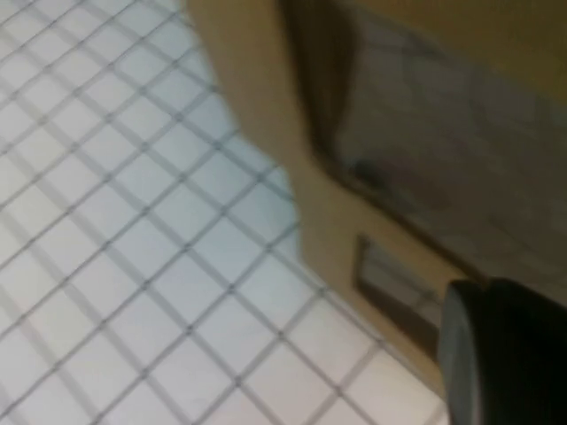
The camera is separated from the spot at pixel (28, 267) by 40.6 cm.
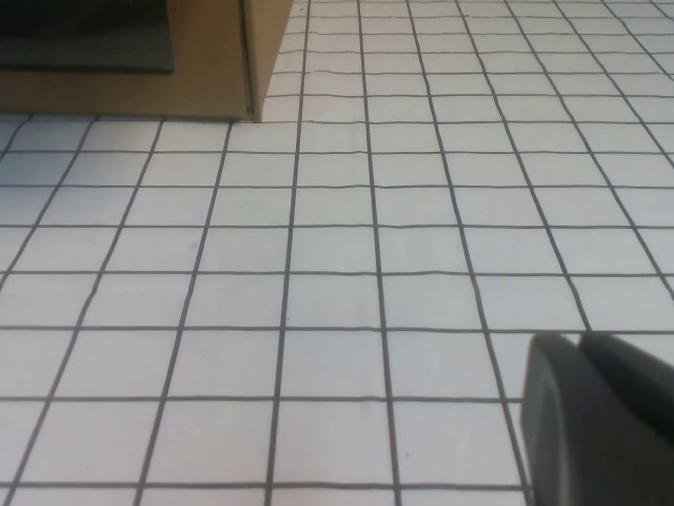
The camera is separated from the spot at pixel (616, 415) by 8.5 cm.
